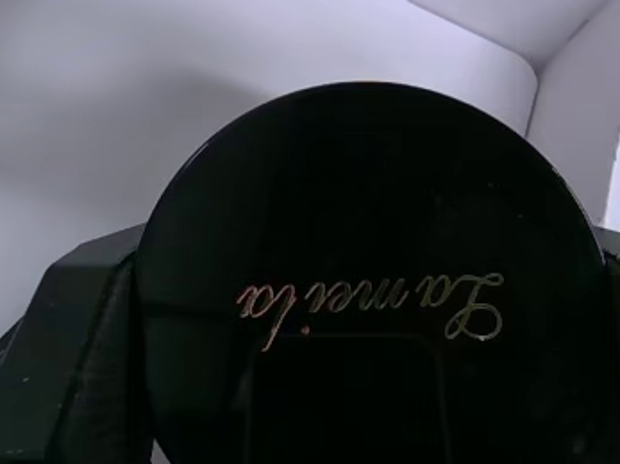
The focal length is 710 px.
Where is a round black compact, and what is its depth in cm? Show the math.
Location: (377, 331)
Edges: (145, 353), (605, 302)
Size in the image = √((605 − 145)² + (353 − 302)²) = 463 px
Physical size ≈ 4.9 cm
Distance from the camera = focal length × physical size ÷ size in the image = 710 × 4.9 ÷ 463 = 7.5 cm
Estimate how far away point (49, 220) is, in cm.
13.7
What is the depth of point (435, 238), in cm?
7.5
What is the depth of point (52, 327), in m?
0.066
